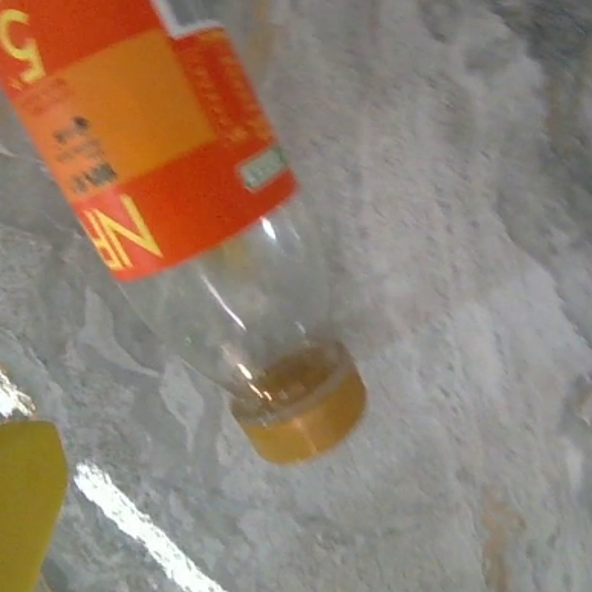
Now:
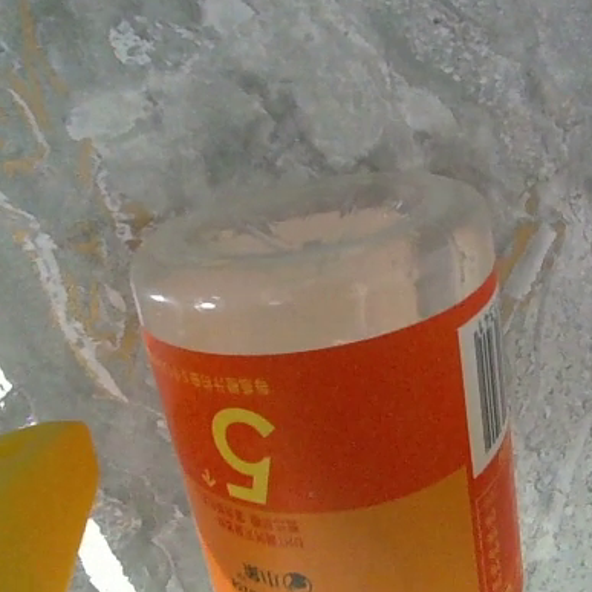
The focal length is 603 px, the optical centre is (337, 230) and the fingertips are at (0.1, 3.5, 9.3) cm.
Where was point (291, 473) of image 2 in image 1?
[47, 41]
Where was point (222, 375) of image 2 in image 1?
out of view
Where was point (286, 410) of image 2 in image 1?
out of view
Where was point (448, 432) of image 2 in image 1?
[137, 1]
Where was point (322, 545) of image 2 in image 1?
[81, 87]
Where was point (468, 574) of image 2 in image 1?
[191, 104]
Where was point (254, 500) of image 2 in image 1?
[38, 76]
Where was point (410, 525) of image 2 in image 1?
[132, 63]
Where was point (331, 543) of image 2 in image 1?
[86, 85]
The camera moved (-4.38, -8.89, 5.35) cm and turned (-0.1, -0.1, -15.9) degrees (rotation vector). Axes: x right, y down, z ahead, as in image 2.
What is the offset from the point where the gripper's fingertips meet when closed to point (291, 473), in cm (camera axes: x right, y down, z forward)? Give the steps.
Match in image 1: (47, 41)
Lens distortion: small
Without the rotation = (47, 41) rotated by (0.1, 0.1, 15.9) degrees = (111, -32)
Disparity in y = -32 - 473 = -505 px
Pixels from centre = -32 - 230 = -262 px
Depth = (focal length × move down - pixels from centre × move ahead) / disparity = (603 × (-8.89) - (-262) × 5.35) / (-505) = (-5360.67 - (-1401.7)) / (-505) = -3958.97 / (-505) = 7.8 cm
Right of the camera = (x - centre x) × depth / focal length = (291 - 337) × 7.8 / 603 = -0.6 cm
Down from the camera = (y - centre y) × depth / focal length = (473 - 230) × 7.8 / 603 = 3.1 cm
Offset = (right, down, depth) - fingertips = (-0.6, 3.1, 7.8) - (0.1, 3.5, 9.3) = (-0.7, -0.4, -1.5) cm
Would closing now pinch that exact spot? yes
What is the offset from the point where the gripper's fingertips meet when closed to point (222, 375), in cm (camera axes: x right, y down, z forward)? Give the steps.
Match in image 1: out of view, so can't triangulate
Depth ≈ 7.6 cm
Right of the camera = (x - centre x) × depth / focal length = (222 - 337) × 7.6 / 603 = -1.4 cm
Down from the camera = (y - centre y) × depth / focal length = (375 - 230) × 7.6 / 603 = 1.8 cm
Offset = (right, down, depth) - fingertips = (-1.4, 1.8, 7.6) - (0.1, 3.5, 9.3) = (-1.5, -1.7, -1.7) cm
Would closing now pinch that exact spot? no
